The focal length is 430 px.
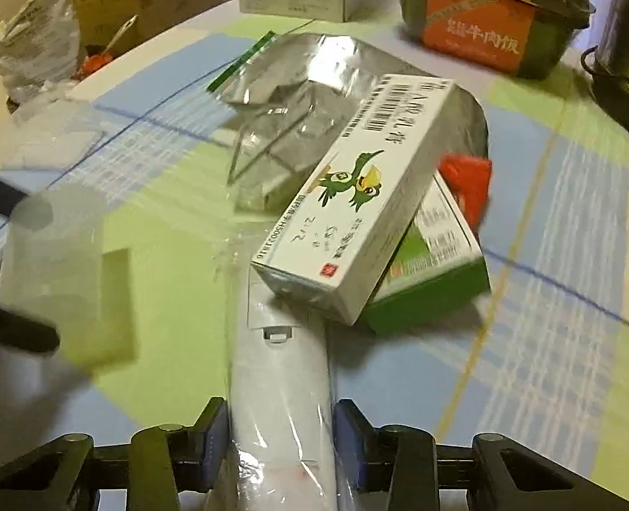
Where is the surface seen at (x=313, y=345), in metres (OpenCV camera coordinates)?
(0.000, 0.032, 0.152)

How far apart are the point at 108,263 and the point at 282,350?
0.125m

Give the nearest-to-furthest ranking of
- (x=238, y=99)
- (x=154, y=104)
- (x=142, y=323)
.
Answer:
(x=142, y=323), (x=238, y=99), (x=154, y=104)

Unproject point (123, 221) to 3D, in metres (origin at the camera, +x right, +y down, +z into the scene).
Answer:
(-0.111, -0.022, 0.238)

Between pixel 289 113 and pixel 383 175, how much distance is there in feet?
0.343

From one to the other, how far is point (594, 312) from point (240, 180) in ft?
0.689

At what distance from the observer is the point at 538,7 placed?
0.979 ft

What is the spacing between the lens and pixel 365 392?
0.173m

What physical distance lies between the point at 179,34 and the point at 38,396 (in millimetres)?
418

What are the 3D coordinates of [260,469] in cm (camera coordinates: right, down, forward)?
(-1.6, 6.6, 12.3)

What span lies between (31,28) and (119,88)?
2.534 ft

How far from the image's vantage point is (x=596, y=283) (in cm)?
21.5

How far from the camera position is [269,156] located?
232mm

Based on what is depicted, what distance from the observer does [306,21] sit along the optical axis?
17.72 inches

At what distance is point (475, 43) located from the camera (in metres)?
0.370

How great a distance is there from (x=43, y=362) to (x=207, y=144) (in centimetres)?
17.9

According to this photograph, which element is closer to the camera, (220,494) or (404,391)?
(220,494)

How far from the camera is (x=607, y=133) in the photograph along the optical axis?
0.329 metres

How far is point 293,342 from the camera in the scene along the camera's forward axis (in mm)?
151

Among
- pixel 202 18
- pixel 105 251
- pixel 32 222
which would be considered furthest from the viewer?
pixel 202 18

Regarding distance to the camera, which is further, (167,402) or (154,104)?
(154,104)

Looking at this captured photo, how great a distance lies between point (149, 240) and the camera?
22.9 cm

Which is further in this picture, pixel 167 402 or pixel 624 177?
pixel 624 177
